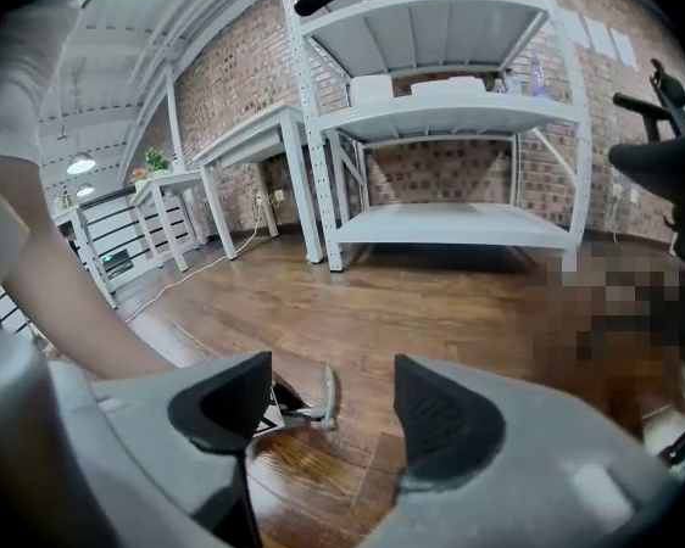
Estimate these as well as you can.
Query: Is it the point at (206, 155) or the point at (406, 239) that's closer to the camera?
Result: the point at (406, 239)
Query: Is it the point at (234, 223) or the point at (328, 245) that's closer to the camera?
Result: the point at (328, 245)
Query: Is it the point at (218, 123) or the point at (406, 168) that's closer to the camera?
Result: the point at (406, 168)
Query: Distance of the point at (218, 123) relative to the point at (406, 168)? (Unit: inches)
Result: 71 inches
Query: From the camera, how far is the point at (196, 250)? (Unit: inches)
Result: 69 inches
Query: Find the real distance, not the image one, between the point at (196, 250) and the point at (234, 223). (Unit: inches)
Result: 22 inches
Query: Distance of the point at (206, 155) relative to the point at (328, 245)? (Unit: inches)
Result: 37 inches
